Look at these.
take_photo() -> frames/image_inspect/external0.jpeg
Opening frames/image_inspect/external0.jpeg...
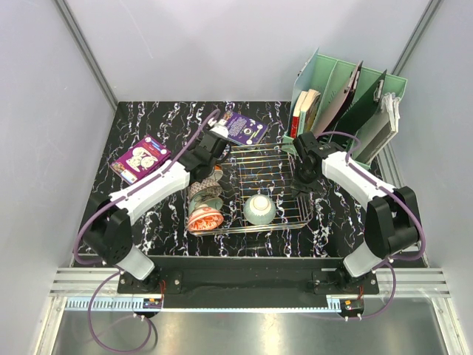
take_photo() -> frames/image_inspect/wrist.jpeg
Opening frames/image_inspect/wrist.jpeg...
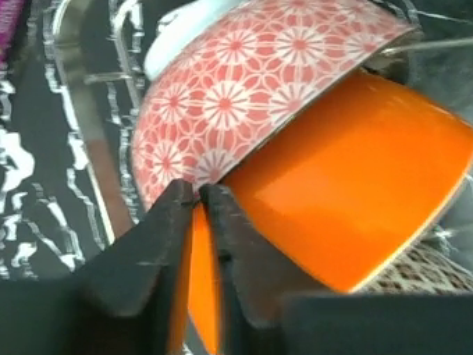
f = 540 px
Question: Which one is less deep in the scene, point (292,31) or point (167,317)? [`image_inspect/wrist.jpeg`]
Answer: point (167,317)

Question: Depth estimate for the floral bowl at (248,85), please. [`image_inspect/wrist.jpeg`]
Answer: about 15.4cm

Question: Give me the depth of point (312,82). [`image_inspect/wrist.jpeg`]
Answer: about 14.5cm

